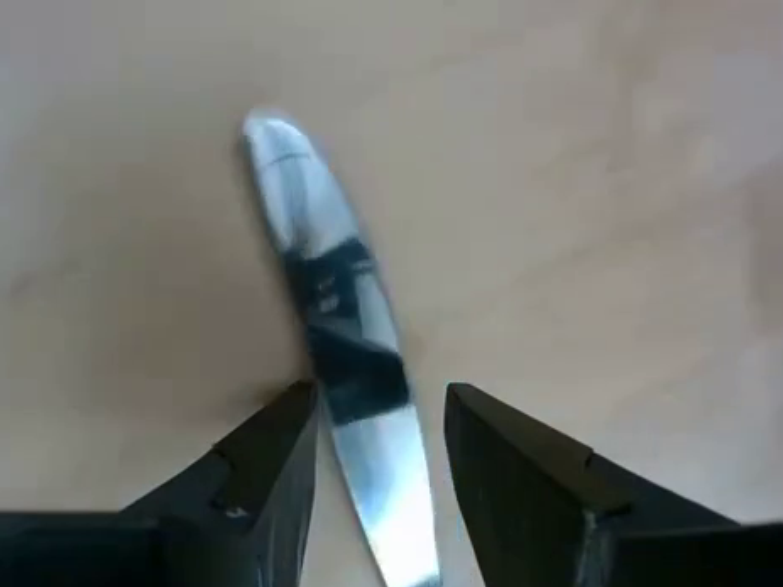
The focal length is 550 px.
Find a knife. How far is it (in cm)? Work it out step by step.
Position in the image: (357, 366)
Edges: (313, 371), (400, 344)
Size in pixels = √((400 − 313)² + (371 − 344)²) = 91 px
Physical size ≈ 1.9 cm
Distance = focal length × physical size ÷ size in pixels = 550 × 1.9 ÷ 91 = 11.5 cm
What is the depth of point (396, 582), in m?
0.13
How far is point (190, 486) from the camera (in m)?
0.06
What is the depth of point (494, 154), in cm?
11.6
